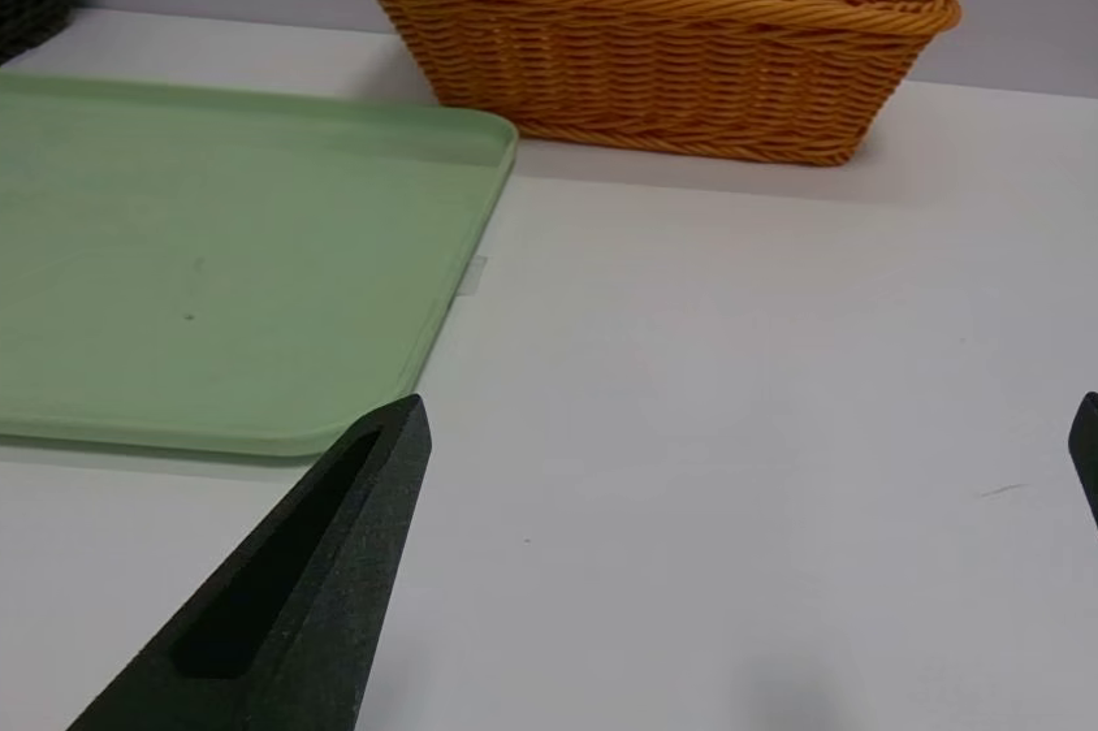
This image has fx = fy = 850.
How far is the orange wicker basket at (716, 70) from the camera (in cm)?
42.9
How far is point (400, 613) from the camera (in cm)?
22.3
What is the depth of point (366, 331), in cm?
31.2
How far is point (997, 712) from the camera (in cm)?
21.4
